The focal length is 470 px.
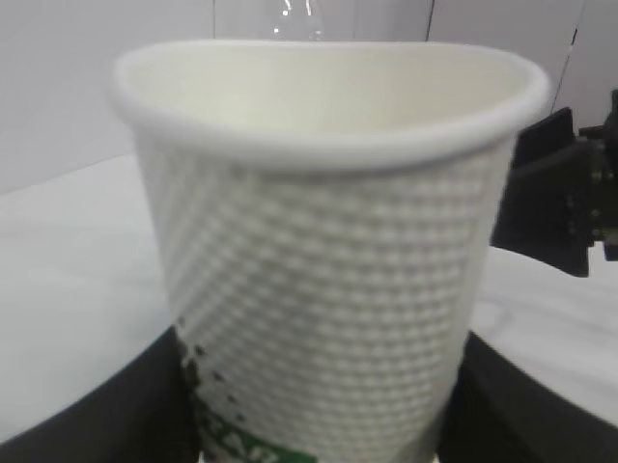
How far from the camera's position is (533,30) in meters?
1.312

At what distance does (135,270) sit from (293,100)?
0.263 metres

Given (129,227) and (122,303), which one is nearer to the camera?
(122,303)

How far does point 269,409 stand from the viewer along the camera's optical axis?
7.6 cm

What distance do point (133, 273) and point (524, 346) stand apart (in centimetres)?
26.9

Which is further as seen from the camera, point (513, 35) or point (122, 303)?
point (513, 35)

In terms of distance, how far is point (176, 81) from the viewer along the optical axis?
93mm

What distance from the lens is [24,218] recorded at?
15.51 inches

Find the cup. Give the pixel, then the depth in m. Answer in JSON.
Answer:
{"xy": [328, 288], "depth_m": 0.062}

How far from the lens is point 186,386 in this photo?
0.303 feet

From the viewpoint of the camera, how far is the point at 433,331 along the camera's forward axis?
7.2cm

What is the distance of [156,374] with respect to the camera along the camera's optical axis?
8.5cm

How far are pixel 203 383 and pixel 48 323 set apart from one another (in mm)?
248

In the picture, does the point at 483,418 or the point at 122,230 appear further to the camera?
the point at 122,230

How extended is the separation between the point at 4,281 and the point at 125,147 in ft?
0.836

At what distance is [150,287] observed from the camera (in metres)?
0.326

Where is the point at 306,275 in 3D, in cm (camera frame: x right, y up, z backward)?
(0.0, -0.8, -6.0)

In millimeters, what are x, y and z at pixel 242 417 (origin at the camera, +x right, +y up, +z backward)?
(-11, -34, -79)
